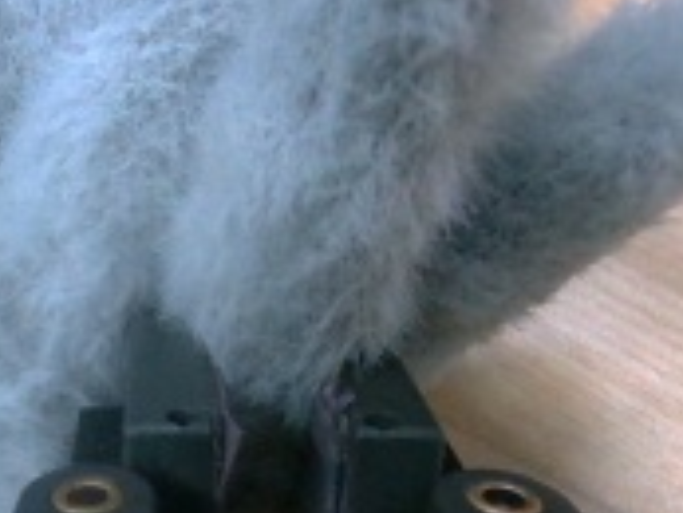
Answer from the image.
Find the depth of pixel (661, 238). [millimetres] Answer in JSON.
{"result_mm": 144}

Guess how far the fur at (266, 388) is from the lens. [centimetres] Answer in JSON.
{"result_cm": 8.6}

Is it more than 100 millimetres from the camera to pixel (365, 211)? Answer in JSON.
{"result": false}

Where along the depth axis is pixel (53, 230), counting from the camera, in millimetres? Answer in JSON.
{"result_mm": 91}

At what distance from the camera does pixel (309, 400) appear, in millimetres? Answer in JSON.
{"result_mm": 87}

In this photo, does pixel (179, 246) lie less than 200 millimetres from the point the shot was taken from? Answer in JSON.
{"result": true}

